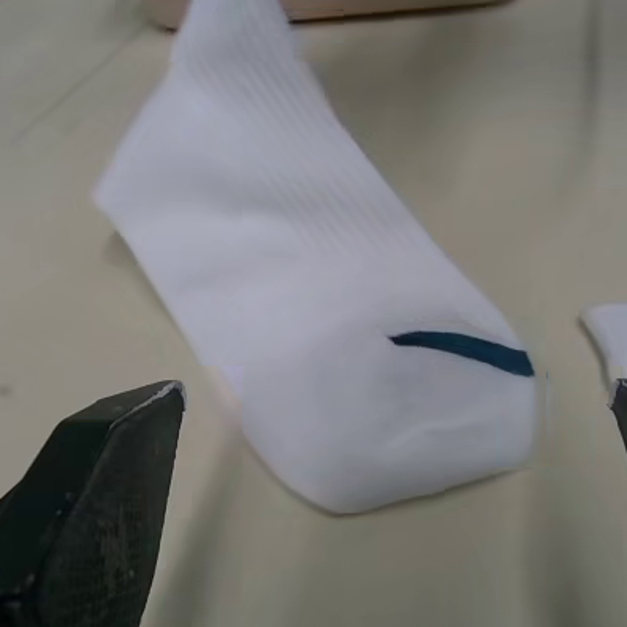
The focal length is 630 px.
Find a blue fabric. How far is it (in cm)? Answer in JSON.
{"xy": [467, 347], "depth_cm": 17.1}
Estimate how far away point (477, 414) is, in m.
0.164
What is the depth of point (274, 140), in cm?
19.6
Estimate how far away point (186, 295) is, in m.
0.203
